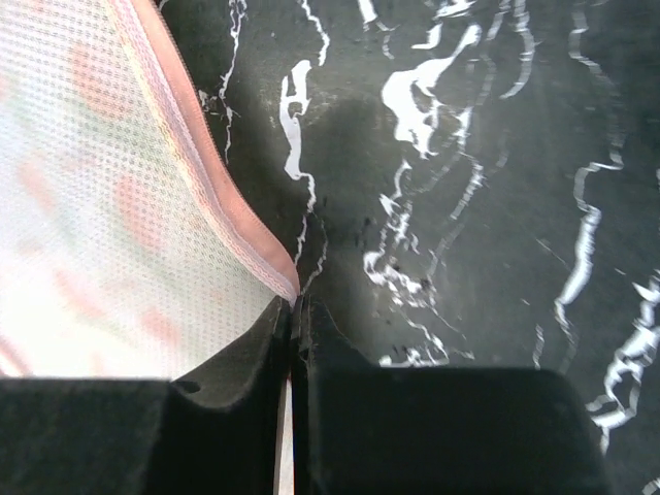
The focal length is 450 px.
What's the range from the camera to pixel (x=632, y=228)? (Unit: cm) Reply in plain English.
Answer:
It's roughly 21.2 centimeters from the lens.
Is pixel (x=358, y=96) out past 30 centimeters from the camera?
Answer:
No
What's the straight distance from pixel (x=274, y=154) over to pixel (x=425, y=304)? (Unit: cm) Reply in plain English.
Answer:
About 10.4 centimeters.
